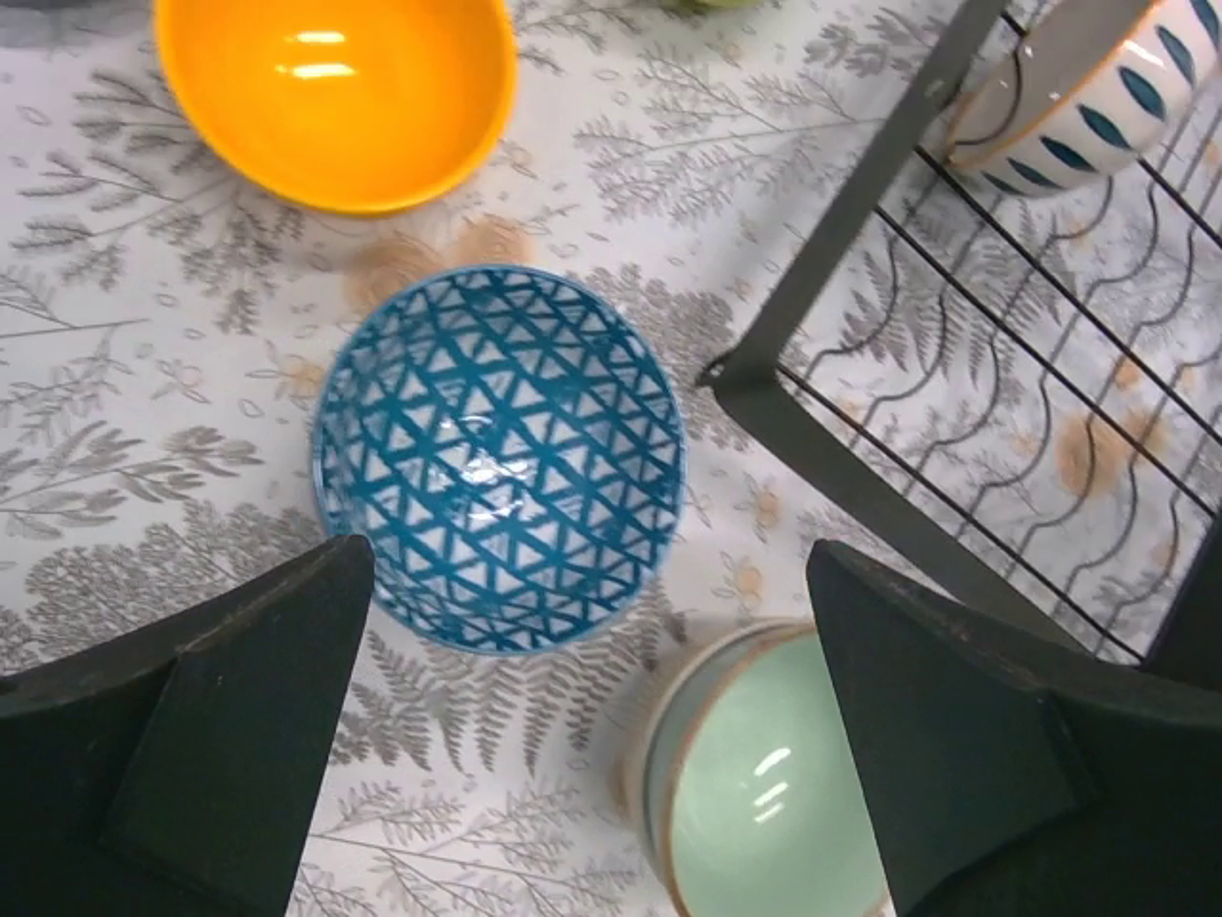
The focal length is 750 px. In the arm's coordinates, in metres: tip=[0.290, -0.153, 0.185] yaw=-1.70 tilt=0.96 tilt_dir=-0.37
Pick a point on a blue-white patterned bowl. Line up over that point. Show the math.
Blue-white patterned bowl: at (499, 428)
Going straight down, the gripper lands at: (481, 530)
Offset right in the image ~ 0.006 m
Offset up in the image ~ 0.037 m
Image right, in the arm's axes = (cos(yaw), sin(yaw)) = (cos(-1.70), sin(-1.70)) = (-0.129, -0.992)
Image up, in the arm's axes = (-sin(yaw), cos(yaw)) = (0.992, -0.129)
Move = offset right * image right + offset up * image up = 0.006 * (-0.129, -0.992) + 0.037 * (0.992, -0.129) = (0.036, -0.011) m
Target = tip + move = (0.290, -0.153) + (0.036, -0.011) = (0.326, -0.164) m
Distance to move = sqrt(0.036**2 + (-0.011)**2) = 0.038 m
Lined up already (within 0.02 m)? 0.038 >= 0.02, so no
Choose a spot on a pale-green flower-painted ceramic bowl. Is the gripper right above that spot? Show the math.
Pale-green flower-painted ceramic bowl: at (760, 830)
Going straight down, the gripper lands at: (481, 530)
Offset right in the image ~ 0.111 m
Offset up in the image ~ -0.117 m
Image right, in the arm's axes = (cos(yaw), sin(yaw)) = (cos(-1.70), sin(-1.70)) = (-0.129, -0.992)
Image up, in the arm's axes = (-sin(yaw), cos(yaw)) = (0.992, -0.129)
Move = offset right * image right + offset up * image up = 0.111 * (-0.129, -0.992) + (-0.117) * (0.992, -0.129) = (-0.130, -0.095) m
Target = tip + move = (0.290, -0.153) + (-0.130, -0.095) = (0.160, -0.248) m
Distance to move = sqrt((-0.130)**2 + (-0.095)**2) = 0.161 m
Lined up (within 0.02 m)? 0.161 >= 0.02, so no
